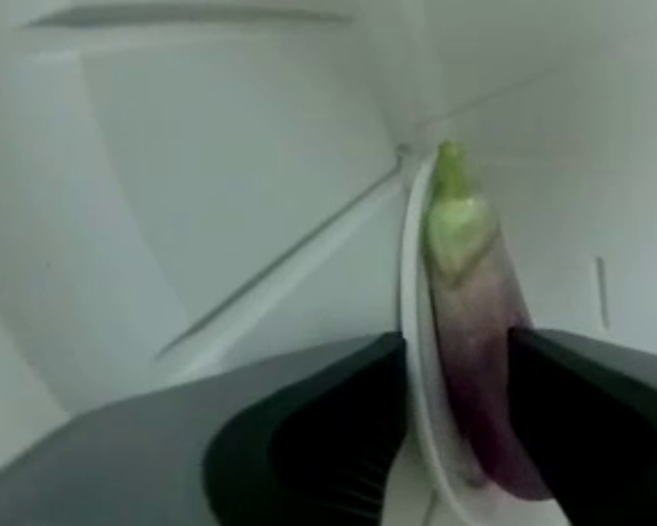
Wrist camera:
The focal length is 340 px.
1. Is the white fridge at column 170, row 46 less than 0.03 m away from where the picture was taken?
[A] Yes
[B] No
B
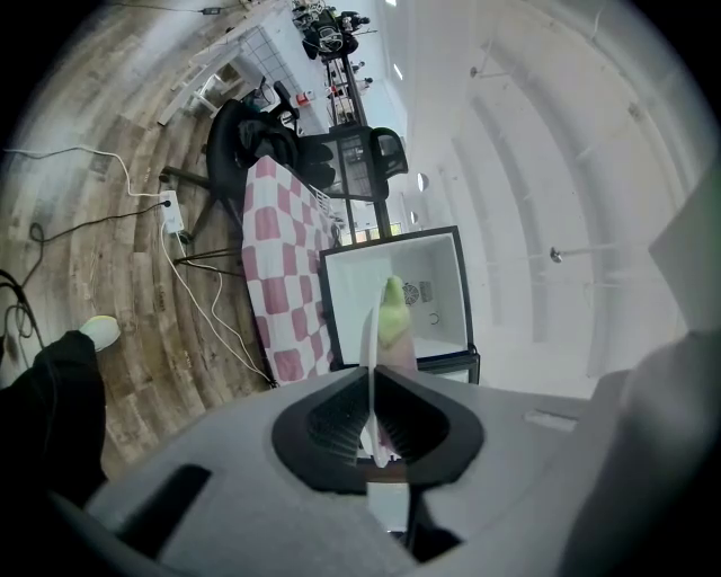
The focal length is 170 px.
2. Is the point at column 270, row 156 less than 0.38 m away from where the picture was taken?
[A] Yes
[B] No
B
